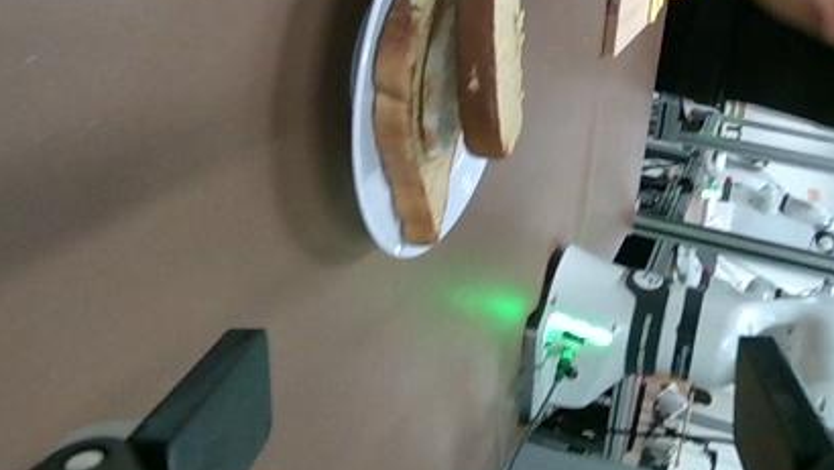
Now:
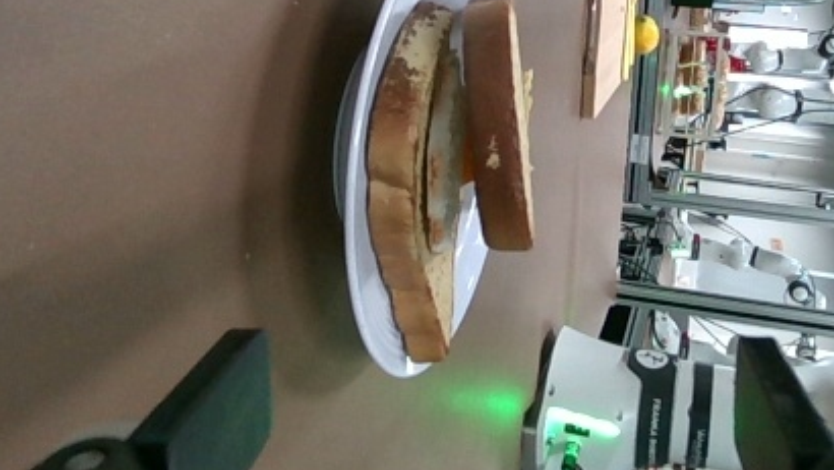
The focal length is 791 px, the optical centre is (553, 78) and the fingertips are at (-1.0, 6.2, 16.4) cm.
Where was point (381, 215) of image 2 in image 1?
[384, 121]
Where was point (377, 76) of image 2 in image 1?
[385, 9]
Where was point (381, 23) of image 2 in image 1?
out of view
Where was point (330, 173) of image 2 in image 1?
[347, 86]
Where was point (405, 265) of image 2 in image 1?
[403, 165]
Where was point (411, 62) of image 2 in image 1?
out of view
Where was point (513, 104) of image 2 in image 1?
[493, 40]
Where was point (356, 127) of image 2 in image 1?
[365, 49]
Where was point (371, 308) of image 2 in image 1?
[373, 196]
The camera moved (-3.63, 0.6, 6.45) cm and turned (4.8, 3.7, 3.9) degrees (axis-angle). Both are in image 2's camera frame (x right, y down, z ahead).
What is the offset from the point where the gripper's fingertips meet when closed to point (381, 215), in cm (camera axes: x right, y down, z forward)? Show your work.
Same point in image 1: (384, 121)
Lens distortion: small
Without the rotation = (384, 121) rotated by (-4.8, -3.7, -3.9) degrees = (334, 203)
Disparity in x = 334 - 381 = -47 px
Pixels from centre = 334 - 553 = -219 px
Depth = (focal length * move right - pixels from centre * move ahead) / disparity = (791 * (-3.63) - (-219) * 6.45) / (-47) = (-2871.33 - (-1412.55)) / (-47) = -1458.78 / (-47) = 31.0 cm
Right of the camera = (x - centre x) * depth / focal length = (381 - 553) * 31.0 / 791 = -6.7 cm
Down from the camera = (y - centre y) * depth / focal length = (215 - 78) * 31.0 / 791 = 5.4 cm
Offset = (right, down, depth) - fingertips = (-6.7, 5.4, 31.0) - (-1.0, 6.2, 16.4) = (-5.7, -0.8, 14.6) cm
Between the fingers? no
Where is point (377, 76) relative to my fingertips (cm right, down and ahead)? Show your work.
Same point in image 1: (385, 9)
Lens distortion: small
Without the rotation = (385, 9) rotated by (-4.8, -3.7, -3.9) degrees = (329, 88)
Disparity in x = 329 - 377 = -48 px
Pixels from centre = 329 - 553 = -224 px
Depth = (focal length * move right - pixels from centre * move ahead) / disparity = (791 * (-3.63) - (-224) * 6.45) / (-48) = (-2871.33 - (-1444.8)) / (-48) = -1426.53 / (-48) = 29.7 cm
Right of the camera = (x - centre x) * depth / focal length = (377 - 553) * 29.7 / 791 = -6.6 cm
Down from the camera = (y - centre y) * depth / focal length = (76 - 78) * 29.7 / 791 = -0.1 cm
Offset = (right, down, depth) - fingertips = (-6.6, -0.1, 29.7) - (-1.0, 6.2, 16.4) = (-5.6, -6.3, 13.3) cm
Between the fingers? no
